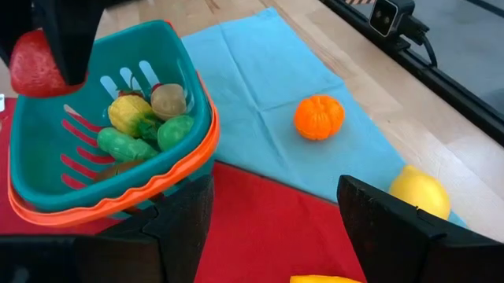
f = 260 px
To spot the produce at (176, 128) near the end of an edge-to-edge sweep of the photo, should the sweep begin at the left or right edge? Right.
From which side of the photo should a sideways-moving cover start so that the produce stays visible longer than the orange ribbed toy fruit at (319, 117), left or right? Right.
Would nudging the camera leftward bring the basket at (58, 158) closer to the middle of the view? Yes.
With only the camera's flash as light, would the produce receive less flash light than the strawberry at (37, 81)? Yes.
